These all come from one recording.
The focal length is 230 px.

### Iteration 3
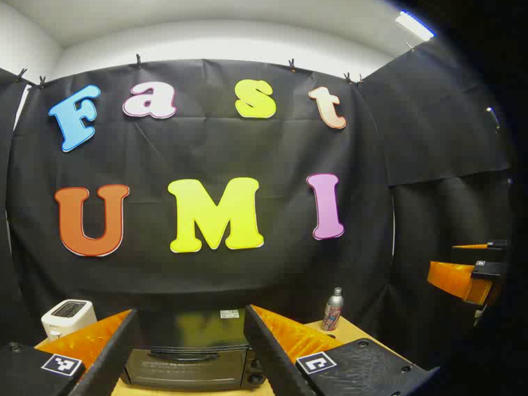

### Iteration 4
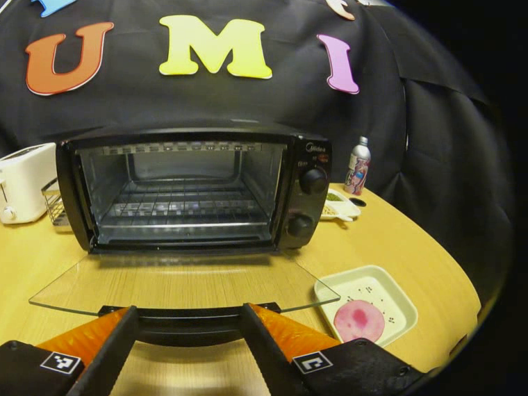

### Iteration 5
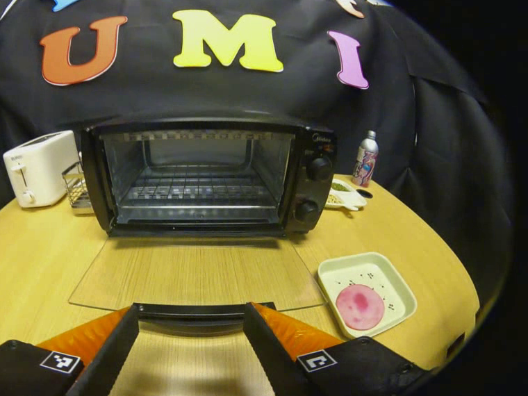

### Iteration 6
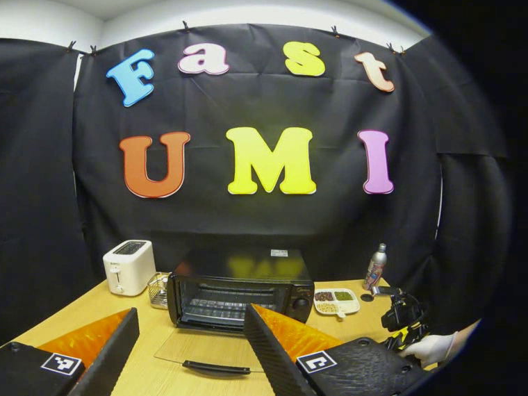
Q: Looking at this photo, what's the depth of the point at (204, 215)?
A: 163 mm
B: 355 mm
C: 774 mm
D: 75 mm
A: C
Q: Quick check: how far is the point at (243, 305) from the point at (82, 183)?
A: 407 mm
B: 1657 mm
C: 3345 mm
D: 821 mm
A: D
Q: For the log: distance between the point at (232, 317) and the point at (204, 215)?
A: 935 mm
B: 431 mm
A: B
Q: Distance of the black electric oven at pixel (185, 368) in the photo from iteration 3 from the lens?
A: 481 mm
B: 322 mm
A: B
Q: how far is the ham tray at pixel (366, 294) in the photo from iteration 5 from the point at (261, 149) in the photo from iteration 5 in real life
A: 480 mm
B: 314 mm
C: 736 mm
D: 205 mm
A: B
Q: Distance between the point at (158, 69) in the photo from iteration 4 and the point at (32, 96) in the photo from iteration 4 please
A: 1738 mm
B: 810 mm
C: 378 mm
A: C
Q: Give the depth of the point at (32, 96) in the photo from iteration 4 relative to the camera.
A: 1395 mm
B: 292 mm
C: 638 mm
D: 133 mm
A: B
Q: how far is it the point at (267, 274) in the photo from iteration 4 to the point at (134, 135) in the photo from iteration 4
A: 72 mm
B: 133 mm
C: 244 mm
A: C
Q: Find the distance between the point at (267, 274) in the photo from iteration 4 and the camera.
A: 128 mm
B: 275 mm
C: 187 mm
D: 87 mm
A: B
